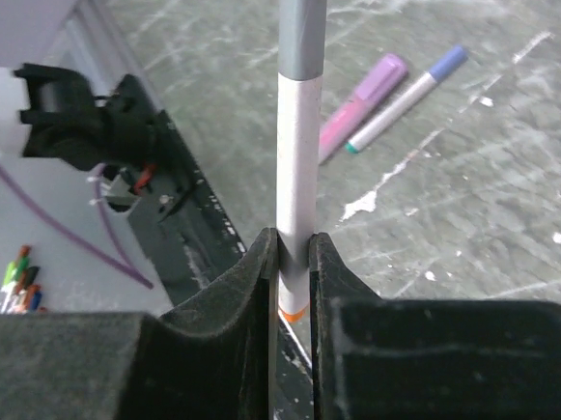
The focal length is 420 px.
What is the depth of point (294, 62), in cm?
10.5
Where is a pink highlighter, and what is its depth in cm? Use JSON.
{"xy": [388, 71], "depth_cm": 34.5}
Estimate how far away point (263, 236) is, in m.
0.14
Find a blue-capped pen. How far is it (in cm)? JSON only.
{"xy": [454, 57], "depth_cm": 32.8}
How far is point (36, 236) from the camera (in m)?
0.63
